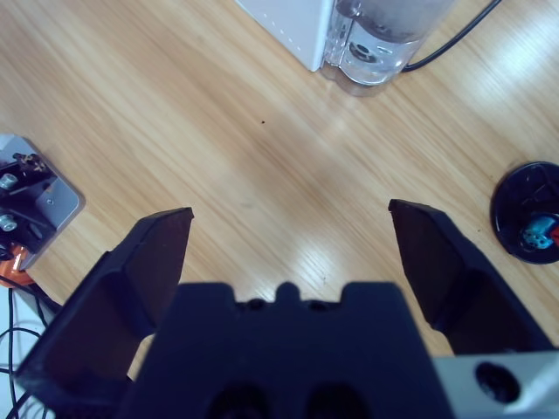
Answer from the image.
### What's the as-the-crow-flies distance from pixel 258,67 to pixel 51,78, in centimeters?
23.2 cm

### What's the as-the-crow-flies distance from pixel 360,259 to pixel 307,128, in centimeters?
15.4 cm

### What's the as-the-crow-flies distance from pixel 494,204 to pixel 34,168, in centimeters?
47.8 cm

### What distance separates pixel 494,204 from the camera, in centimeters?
27.6 cm

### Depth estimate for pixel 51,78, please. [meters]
0.281 m

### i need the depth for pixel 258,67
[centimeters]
28.1 cm

